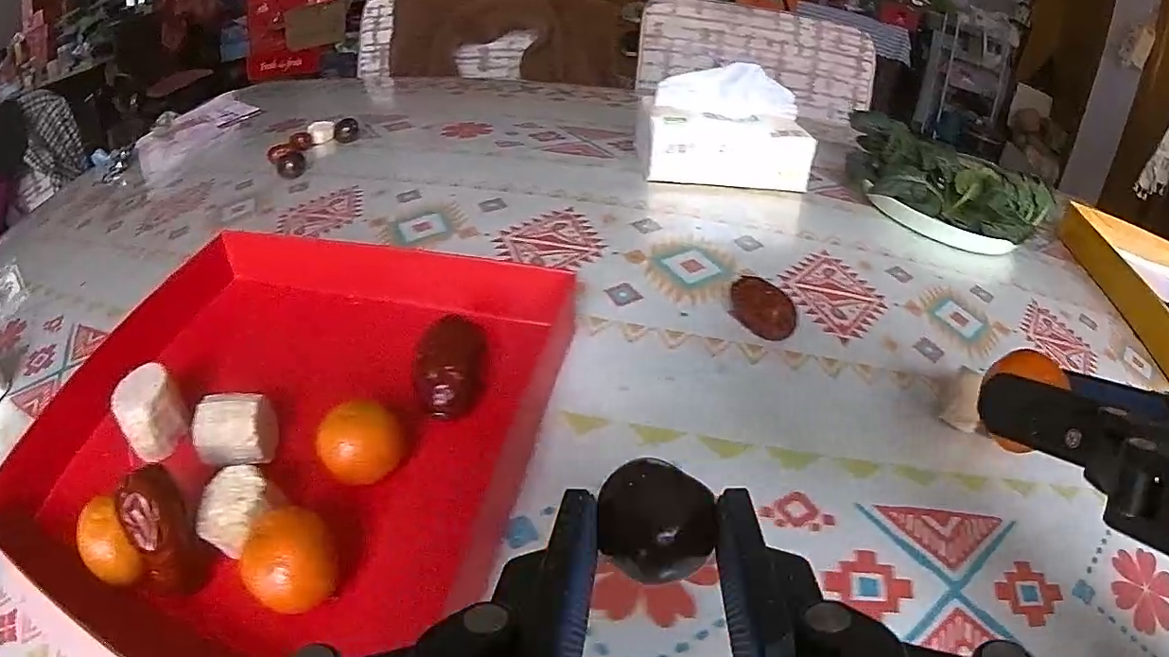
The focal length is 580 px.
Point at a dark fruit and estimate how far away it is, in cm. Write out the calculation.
Pixel: (657, 522)
Edge pixels: (657, 458), (657, 583)
Size in the image = 583 - 458 = 125 px
Actual size ~ 2.7 cm
Distance from the camera = focal length * actual size / size in the image = 580 * 2.7 / 125 = 12.5 cm
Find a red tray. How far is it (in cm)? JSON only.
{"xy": [433, 276], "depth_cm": 27.9}
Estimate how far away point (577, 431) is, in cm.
24.3
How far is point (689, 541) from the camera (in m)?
0.114
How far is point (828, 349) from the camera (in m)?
0.309
